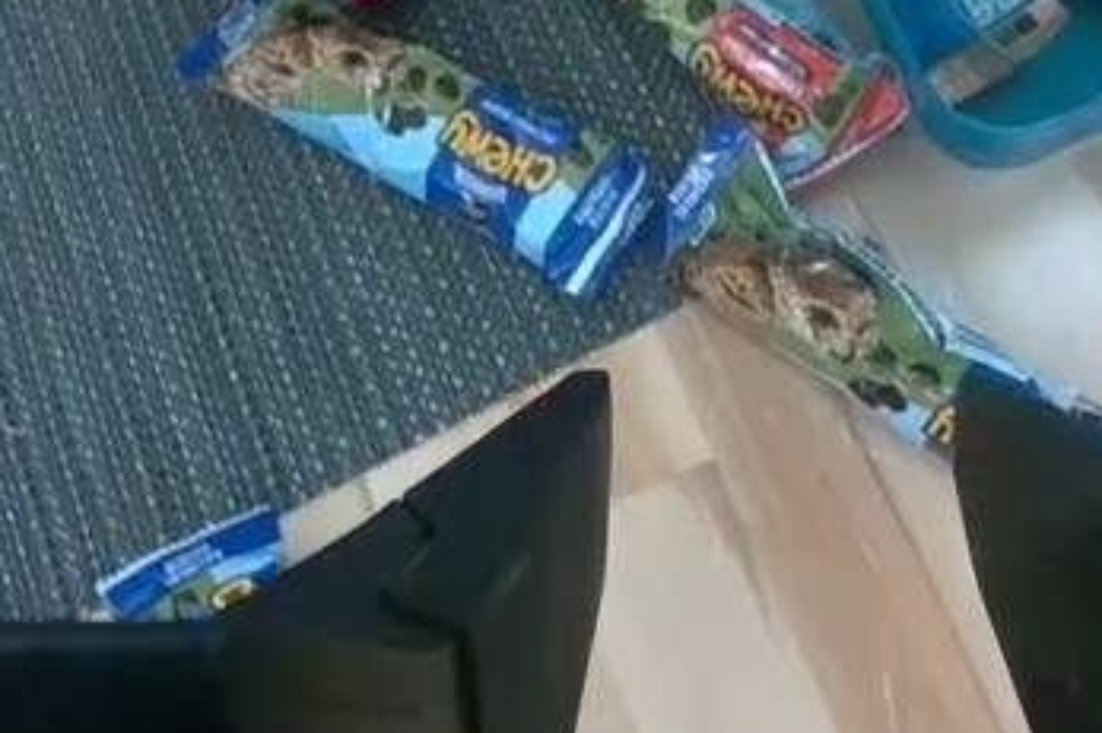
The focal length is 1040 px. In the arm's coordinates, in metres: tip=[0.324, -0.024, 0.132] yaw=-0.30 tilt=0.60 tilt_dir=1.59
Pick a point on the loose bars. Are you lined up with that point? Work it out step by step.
Loose bars: pixel (433, 109)
Going straight down, the gripper lands at: (858, 434)
Offset right in the image: about -0.105 m
Offset up in the image: about 0.083 m
Image right, in the arm's axes = (cos(yaw), sin(yaw)) = (cos(-0.30), sin(-0.30)) = (0.955, -0.296)
Image up, in the arm's axes = (-sin(yaw), cos(yaw)) = (0.296, 0.955)
Move = offset right * image right + offset up * image up = -0.105 * (0.955, -0.296) + 0.083 * (0.296, 0.955) = (-0.076, 0.110) m
Goal = tip + move = (0.324, -0.024) + (-0.076, 0.110) = (0.248, 0.086) m
Length of the move = sqrt((-0.076)^2 + 0.110^2) = 0.134 m
Lined up (within 0.02 m)? 0.134 >= 0.02, so no
